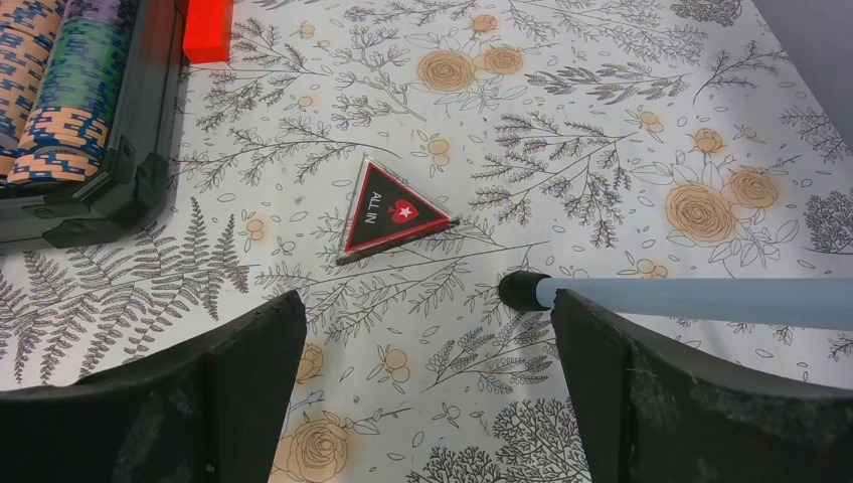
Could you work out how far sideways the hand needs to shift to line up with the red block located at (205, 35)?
left 15.0 cm

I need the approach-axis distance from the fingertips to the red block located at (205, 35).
approx. 21.1 cm

